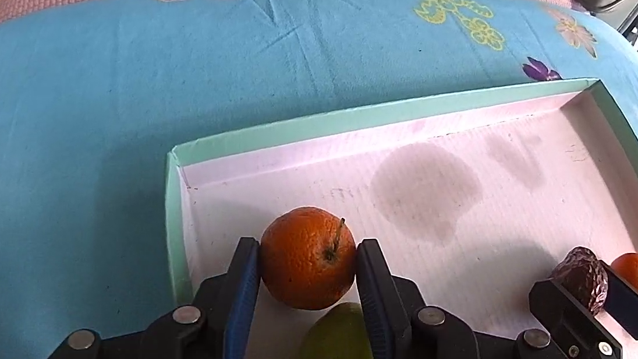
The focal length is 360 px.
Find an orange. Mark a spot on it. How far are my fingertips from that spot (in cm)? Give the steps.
Where the fingertips would meet: pixel (303, 247), depth ≈ 13.1 cm
Orange: pixel (308, 249), depth ≈ 10.8 cm
Forward = object depth - fingertip depth = 10.8 - 13.1 = -2.3 cm
Right of the fingertips ≈ 0.2 cm
Down from the fingertips ≈ -0.5 cm
Straight-line distance = sqrt(forward^2 + right^2 + down^2) = sqrt((-2.3)^2 + 0.2^2 + (-0.5)^2) = 2.4 cm
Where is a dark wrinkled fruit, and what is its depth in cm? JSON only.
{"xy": [580, 273], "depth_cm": 11.3}
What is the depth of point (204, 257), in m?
0.13
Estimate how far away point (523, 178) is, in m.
0.17
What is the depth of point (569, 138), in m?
0.19
